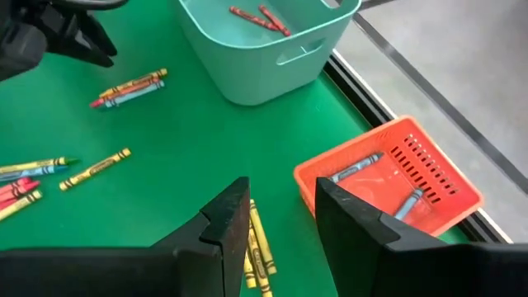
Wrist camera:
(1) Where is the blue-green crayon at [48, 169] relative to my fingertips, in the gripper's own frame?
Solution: It's 24.9 centimetres left, 7.3 centimetres down and 17.1 centimetres forward.
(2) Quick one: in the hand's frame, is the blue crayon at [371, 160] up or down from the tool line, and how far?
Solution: The up/down offset of the blue crayon at [371, 160] from the tool axis, in the gripper's own frame, is 7.1 centimetres down.
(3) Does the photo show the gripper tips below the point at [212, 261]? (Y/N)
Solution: N.
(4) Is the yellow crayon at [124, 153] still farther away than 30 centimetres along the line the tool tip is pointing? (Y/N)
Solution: N
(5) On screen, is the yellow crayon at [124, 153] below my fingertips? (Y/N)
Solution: N.
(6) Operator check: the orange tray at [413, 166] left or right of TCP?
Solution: Easy: right.
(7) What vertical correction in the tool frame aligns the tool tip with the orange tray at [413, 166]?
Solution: The up/down offset of the orange tray at [413, 166] from the tool axis, in the end effector's frame, is 7.4 centimetres down.
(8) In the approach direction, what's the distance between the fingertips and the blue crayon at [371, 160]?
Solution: 19.4 centimetres in the pointing direction.
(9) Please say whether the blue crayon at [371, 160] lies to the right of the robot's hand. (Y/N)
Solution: Y
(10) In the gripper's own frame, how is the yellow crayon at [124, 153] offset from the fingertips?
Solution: Measured from the fingertips in the tool frame, the yellow crayon at [124, 153] lies 17.1 centimetres left, 6.2 centimetres down and 19.1 centimetres forward.
